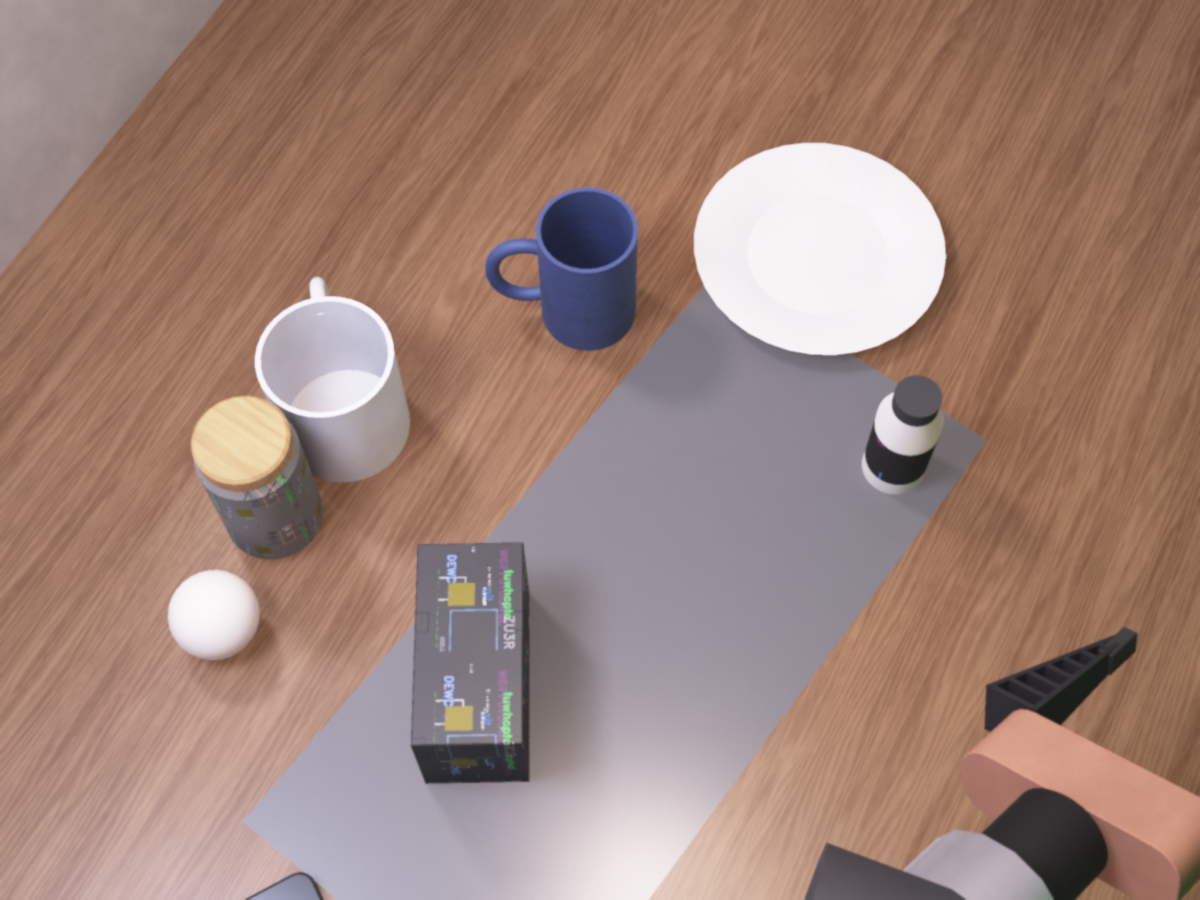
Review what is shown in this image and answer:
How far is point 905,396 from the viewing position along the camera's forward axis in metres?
1.027

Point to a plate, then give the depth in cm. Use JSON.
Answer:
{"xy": [819, 248], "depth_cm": 119.1}

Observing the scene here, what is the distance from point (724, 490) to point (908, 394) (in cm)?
15.1

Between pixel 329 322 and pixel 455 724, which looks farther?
pixel 329 322

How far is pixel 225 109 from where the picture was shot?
49.38 inches

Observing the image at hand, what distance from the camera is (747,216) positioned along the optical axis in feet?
3.935

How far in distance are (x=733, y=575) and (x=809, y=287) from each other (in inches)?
9.00

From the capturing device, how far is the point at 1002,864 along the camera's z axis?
75.5 cm

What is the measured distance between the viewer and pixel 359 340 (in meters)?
1.107

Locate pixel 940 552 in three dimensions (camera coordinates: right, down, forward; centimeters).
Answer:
(22.6, 6.8, 109.0)

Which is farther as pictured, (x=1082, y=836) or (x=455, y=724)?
(x=455, y=724)

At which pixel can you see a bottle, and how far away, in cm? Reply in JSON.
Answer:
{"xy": [904, 436], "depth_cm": 104.0}

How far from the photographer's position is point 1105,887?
99.3 cm

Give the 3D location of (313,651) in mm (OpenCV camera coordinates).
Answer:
(-186, 131, 1062)

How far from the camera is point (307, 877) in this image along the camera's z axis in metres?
0.990

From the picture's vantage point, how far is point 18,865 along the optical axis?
1.002 metres

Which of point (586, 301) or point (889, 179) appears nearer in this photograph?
point (586, 301)

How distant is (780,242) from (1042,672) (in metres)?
0.415

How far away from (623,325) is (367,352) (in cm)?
17.9
